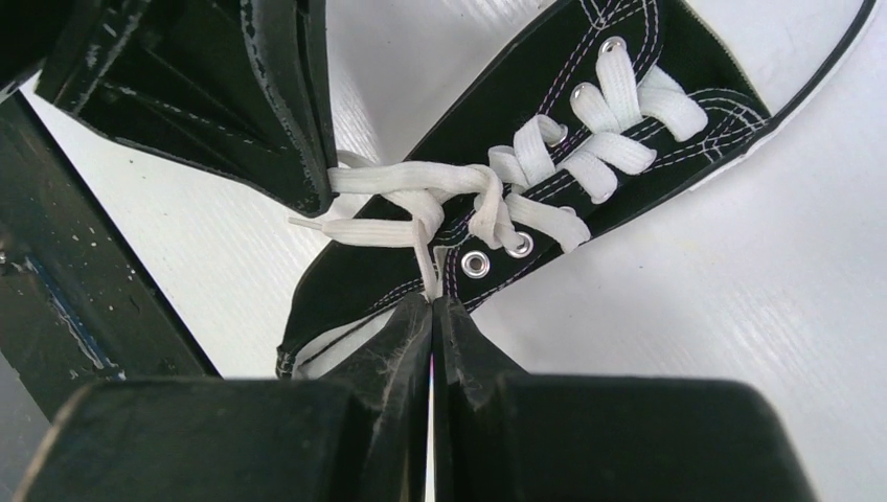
the shoe near column 647, row 88 left-right relation to gripper - Right
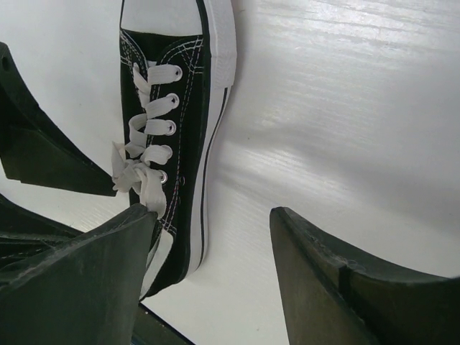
the small black canvas sneaker near column 178, row 44 left-right relation to gripper - Left
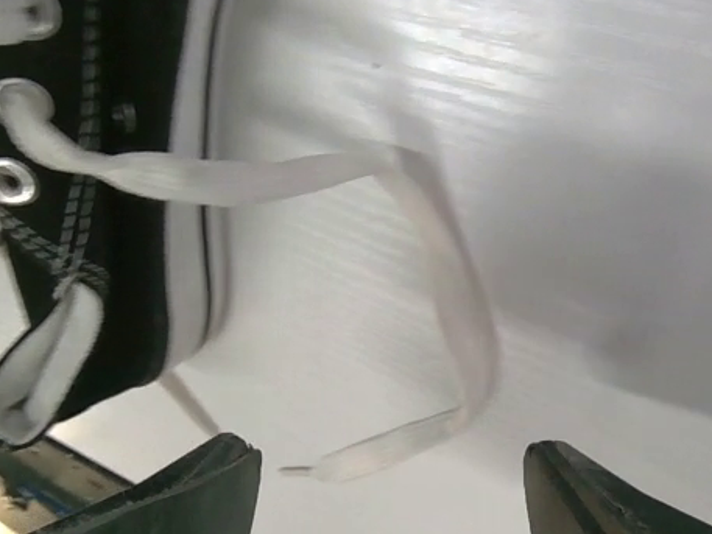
the shoe near column 72, row 120 left-right relation to gripper - Left
